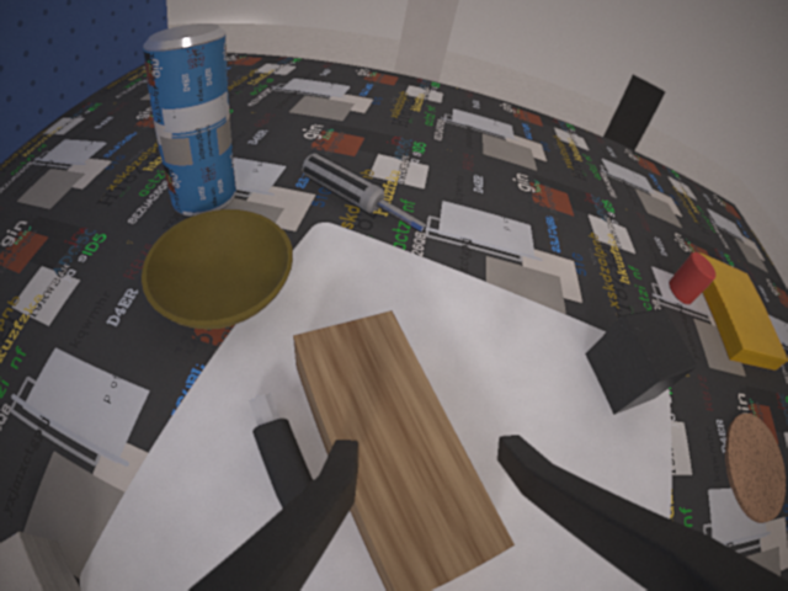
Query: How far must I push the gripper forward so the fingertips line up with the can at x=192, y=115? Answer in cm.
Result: 6.5 centimeters
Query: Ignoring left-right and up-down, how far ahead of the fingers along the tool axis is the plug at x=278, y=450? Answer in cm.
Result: 2.1 centimeters
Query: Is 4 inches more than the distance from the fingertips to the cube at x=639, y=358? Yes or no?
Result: no
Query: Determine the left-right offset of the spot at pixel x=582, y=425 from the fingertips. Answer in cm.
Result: right: 10.2 centimeters
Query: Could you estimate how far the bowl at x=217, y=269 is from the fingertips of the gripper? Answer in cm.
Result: 17.1 centimeters
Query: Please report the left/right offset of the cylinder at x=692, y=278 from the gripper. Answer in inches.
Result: right: 10.4 inches
